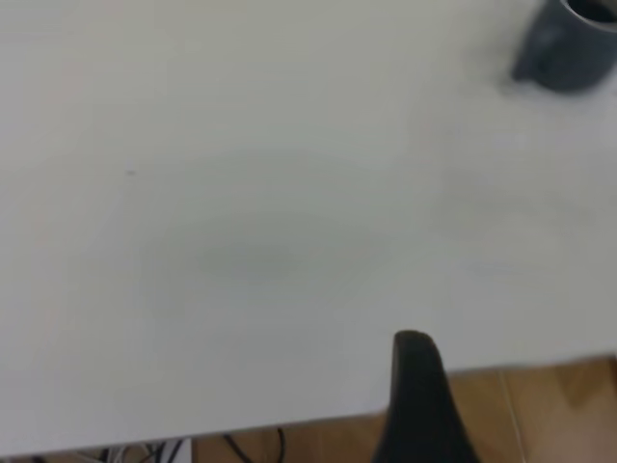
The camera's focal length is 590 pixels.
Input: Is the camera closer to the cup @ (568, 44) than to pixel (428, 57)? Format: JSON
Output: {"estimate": true}
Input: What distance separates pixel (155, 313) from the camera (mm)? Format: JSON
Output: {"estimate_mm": 496}
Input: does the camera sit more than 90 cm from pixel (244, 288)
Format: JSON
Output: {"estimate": false}
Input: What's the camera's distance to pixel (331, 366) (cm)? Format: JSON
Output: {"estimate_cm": 48.2}
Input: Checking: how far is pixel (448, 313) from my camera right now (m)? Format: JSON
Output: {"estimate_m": 0.503}
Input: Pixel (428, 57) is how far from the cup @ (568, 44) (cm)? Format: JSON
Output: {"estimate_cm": 13.8}
